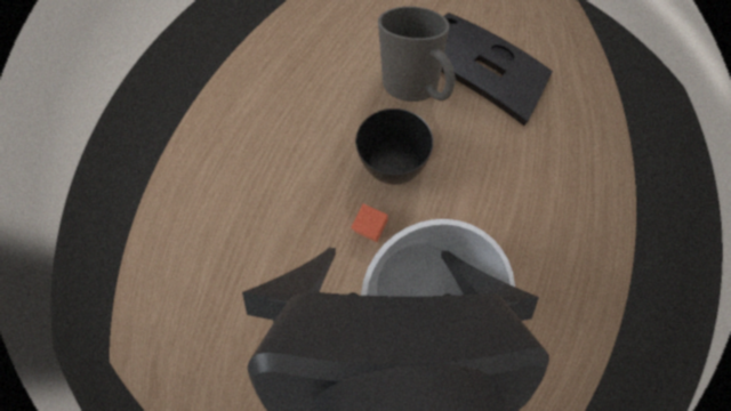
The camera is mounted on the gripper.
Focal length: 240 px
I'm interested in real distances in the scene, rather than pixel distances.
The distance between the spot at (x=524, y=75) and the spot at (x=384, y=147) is 24.8 cm.
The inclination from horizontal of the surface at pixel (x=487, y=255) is 90 degrees.
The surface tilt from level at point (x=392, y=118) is 85 degrees.
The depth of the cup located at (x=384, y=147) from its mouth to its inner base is 4.8 cm.
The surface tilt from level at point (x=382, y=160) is 0 degrees.
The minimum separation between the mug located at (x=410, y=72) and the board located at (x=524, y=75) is 0.8 cm.
